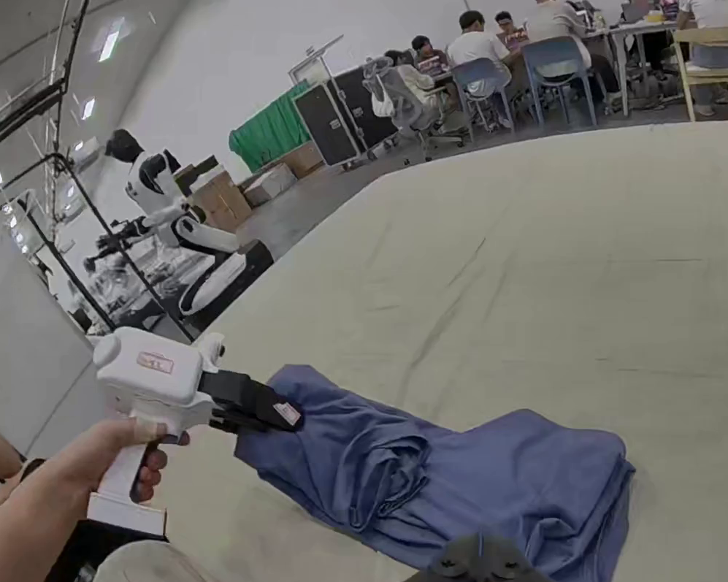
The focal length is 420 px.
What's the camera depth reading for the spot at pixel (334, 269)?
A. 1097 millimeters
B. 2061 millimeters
A. 1097 millimeters
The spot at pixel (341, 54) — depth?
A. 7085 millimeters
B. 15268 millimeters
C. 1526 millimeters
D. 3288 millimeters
A. 7085 millimeters
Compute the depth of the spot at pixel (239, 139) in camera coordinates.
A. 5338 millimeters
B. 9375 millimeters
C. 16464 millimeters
B. 9375 millimeters
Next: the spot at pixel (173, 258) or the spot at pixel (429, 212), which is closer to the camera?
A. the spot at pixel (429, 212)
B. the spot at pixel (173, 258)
A. the spot at pixel (429, 212)
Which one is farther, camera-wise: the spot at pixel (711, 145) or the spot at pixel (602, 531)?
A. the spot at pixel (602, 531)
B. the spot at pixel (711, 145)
B. the spot at pixel (711, 145)
